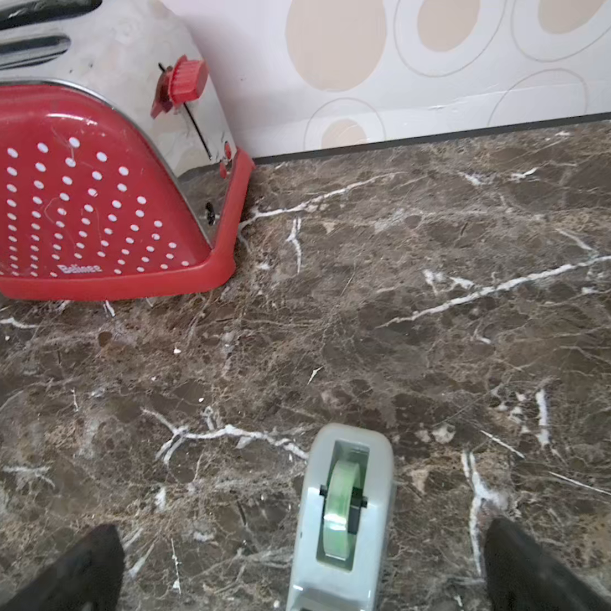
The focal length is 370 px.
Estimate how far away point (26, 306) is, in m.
0.421
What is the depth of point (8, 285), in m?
0.393
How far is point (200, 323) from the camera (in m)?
0.366
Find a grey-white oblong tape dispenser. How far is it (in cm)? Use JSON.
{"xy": [346, 493], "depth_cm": 21.5}
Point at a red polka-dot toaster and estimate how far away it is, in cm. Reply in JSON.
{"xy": [47, 136], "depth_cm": 24.5}
